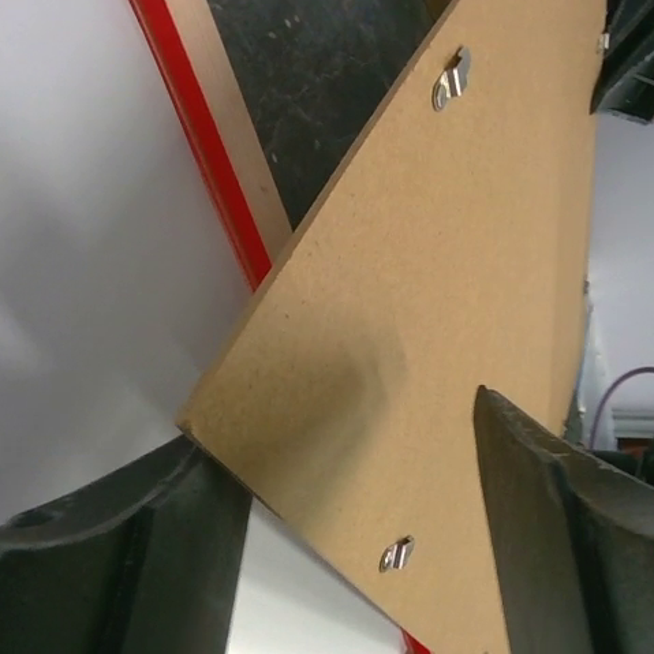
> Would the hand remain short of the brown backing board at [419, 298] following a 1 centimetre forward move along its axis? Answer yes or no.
yes
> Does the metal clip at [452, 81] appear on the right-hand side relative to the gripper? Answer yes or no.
yes
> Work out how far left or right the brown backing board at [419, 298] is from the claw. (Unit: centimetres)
1.4 centimetres to the right
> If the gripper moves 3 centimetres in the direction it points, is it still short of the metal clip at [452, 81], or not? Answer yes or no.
yes
